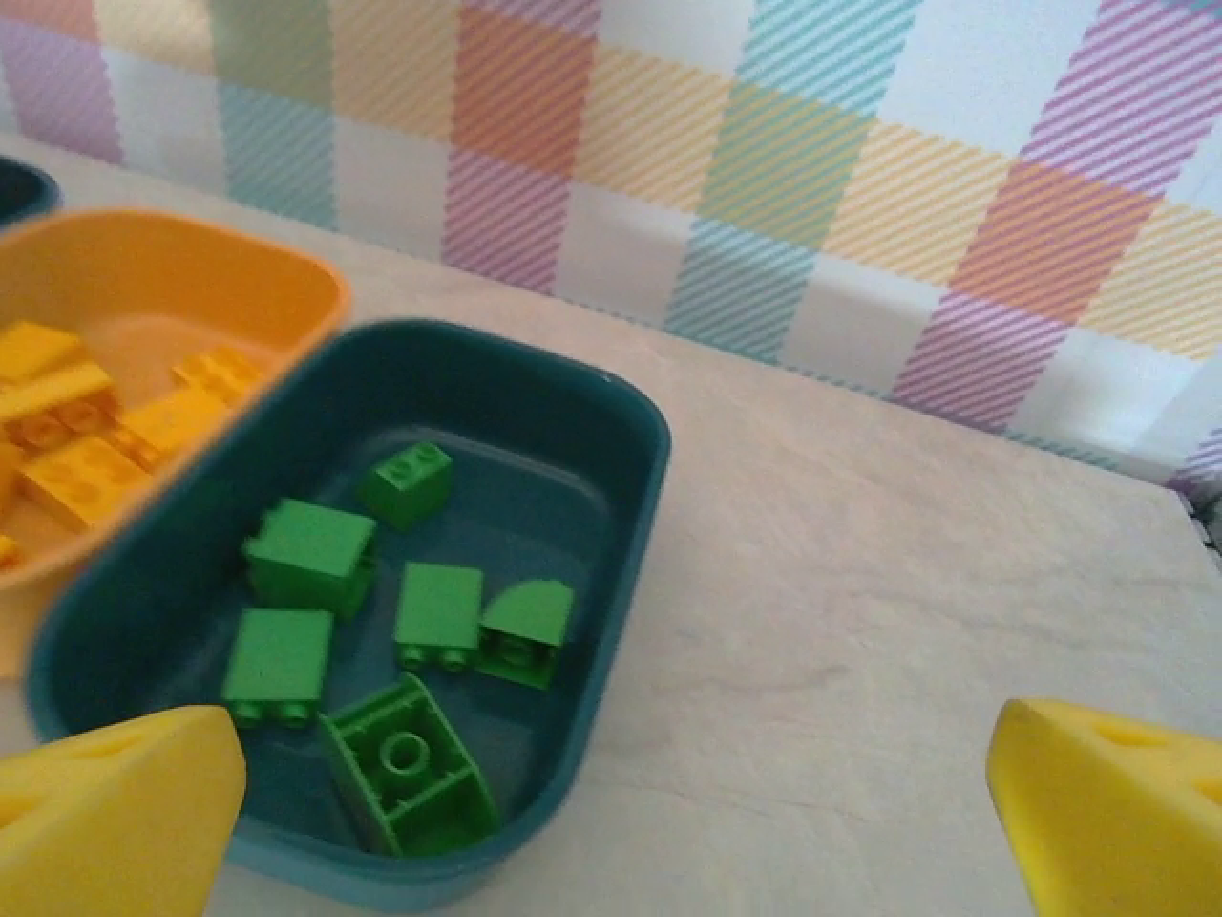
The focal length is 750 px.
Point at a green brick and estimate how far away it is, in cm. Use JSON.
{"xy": [277, 660], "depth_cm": 27.3}
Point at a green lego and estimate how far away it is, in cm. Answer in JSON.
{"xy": [312, 558], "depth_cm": 28.9}
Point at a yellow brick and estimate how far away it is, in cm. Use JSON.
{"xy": [79, 482], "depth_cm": 30.7}
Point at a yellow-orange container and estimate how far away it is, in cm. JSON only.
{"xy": [159, 287], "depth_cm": 41.0}
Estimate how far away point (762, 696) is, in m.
0.324
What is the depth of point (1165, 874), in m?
0.066
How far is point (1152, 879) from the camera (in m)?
0.067
